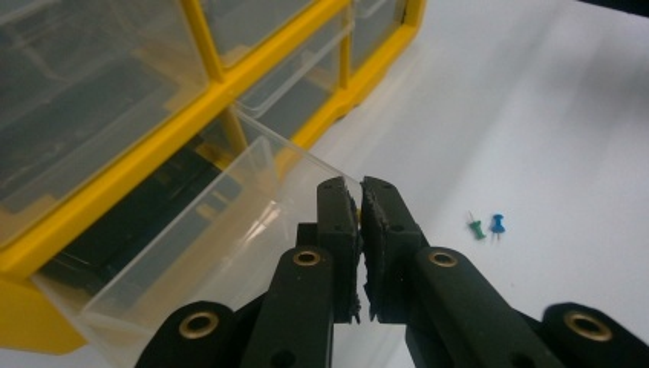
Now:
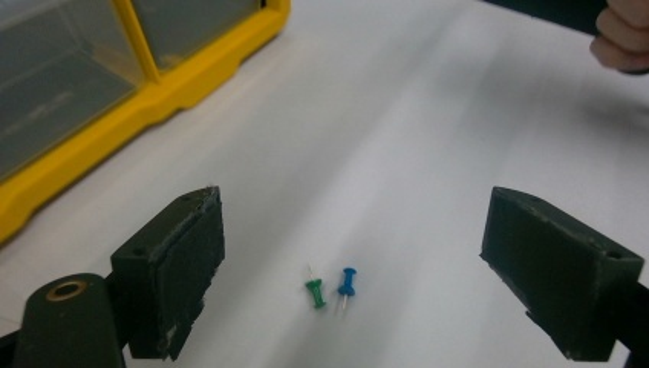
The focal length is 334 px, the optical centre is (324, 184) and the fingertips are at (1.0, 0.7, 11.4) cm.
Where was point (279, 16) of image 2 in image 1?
[414, 30]
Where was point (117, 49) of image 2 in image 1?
[323, 67]
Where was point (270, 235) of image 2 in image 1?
[437, 193]
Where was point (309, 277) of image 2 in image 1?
[471, 219]
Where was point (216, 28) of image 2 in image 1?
[376, 44]
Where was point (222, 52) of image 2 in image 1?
[381, 62]
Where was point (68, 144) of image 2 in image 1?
[300, 133]
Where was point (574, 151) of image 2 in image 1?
out of view
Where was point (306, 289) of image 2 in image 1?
[470, 227]
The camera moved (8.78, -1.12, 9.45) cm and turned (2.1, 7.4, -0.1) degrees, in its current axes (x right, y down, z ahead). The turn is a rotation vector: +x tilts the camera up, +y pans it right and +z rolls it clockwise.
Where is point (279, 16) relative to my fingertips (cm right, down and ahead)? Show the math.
Same point in image 1: (414, 30)
Lens distortion: small
With the camera's turn undone = (414, 30) rotated by (-2.1, -7.4, 0.1) degrees = (368, 48)
Shift in x = 368 - 279 = 89 px
Pixels from centre = 368 - 324 = 44 px
Depth = (focal length * move right - pixels from centre * move ahead) / shift = (334 * 8.78 - 44 * 9.45) / 89 = (2932.52 - 415.8) / 89 = 2516.72 / 89 = 28.3 cm
Right of the camera: about -3.9 cm
Down from the camera: about -14.4 cm
From the fingertips = (right, down, depth) - fingertips = (-3.9, -14.4, 28.3) - (1.0, 0.7, 11.4) = (-4.9, -15.1, 16.9) cm
Would the fingertips close on that exact spot? no
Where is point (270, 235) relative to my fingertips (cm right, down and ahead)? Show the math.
Same point in image 1: (437, 193)
Lens distortion: small
With the camera's turn undone = (437, 193) rotated by (-2.1, -7.4, 0.1) degrees = (391, 205)
Shift in x = 391 - 270 = 121 px
Pixels from centre = 391 - 324 = 67 px
Depth = (focal length * move right - pixels from centre * move ahead) / shift = (334 * 8.78 - 67 * 9.45) / 121 = (2932.52 - 633.15) / 121 = 2299.37 / 121 = 19.0 cm
Right of the camera = (x - centre x) * depth / focal length = (270 - 324) * 19.0 / 334 = -3.1 cm
Down from the camera = (y - centre y) * depth / focal length = (235 - 184) * 19.0 / 334 = 2.9 cm
From the fingertips = (right, down, depth) - fingertips = (-3.1, 2.9, 19.0) - (1.0, 0.7, 11.4) = (-4.1, 2.2, 7.6) cm
Would the fingertips close on that exact spot? no
